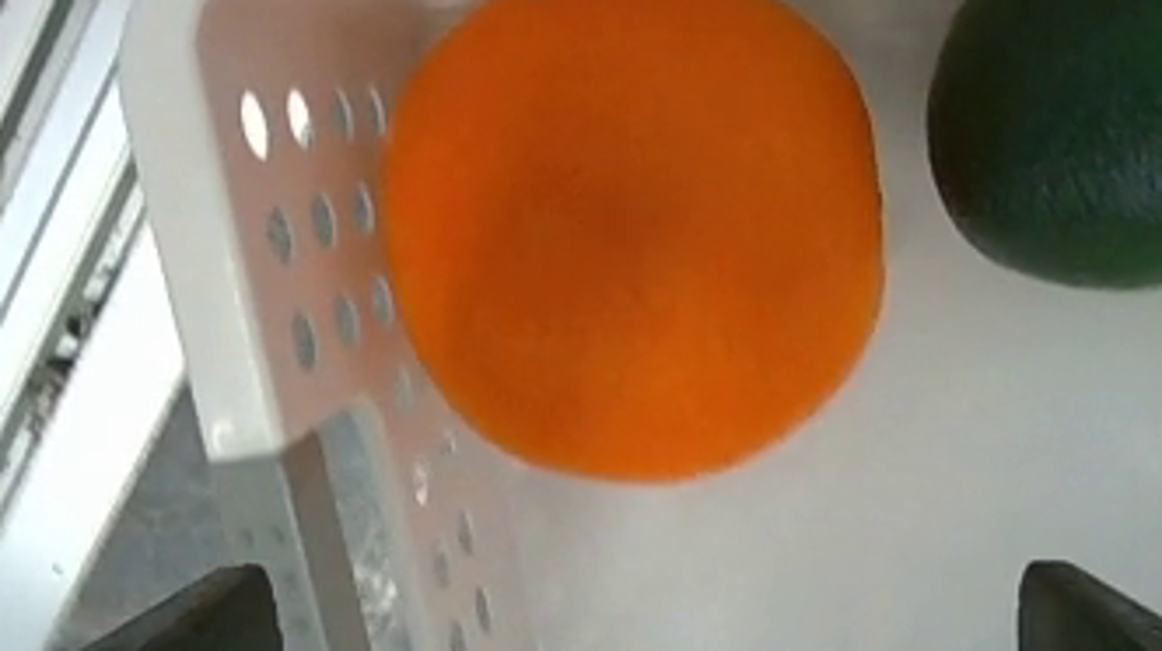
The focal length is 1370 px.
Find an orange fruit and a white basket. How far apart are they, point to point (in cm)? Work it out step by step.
Orange fruit: pixel (631, 215), depth ≈ 18.5 cm
White basket: pixel (309, 593), depth ≈ 17.8 cm
Gap in the image plane ≈ 6.5 cm
Depth gap = 18.5 - 17.8 = 0.7 cm
Distance = √(gap in the image plane² + depth gap²) = √(6.5² + 0.7²) = 6.5 cm
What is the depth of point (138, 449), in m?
0.27
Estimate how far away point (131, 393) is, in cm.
26.7
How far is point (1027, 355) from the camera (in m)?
0.25
